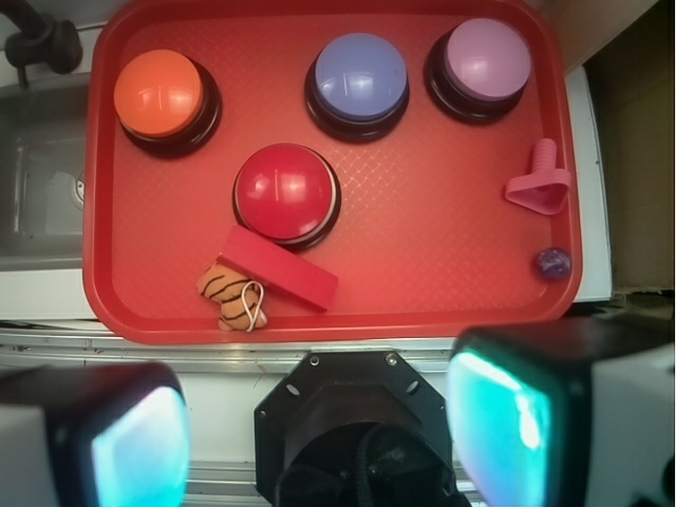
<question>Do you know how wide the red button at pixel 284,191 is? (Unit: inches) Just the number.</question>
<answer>3.2</answer>
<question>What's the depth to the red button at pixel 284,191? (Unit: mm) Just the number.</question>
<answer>257</answer>
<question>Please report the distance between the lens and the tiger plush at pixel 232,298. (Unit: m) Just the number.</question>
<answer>0.259</answer>
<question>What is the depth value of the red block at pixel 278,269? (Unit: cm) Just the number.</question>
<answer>26.1</answer>
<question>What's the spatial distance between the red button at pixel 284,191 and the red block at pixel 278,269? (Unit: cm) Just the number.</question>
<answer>5.8</answer>
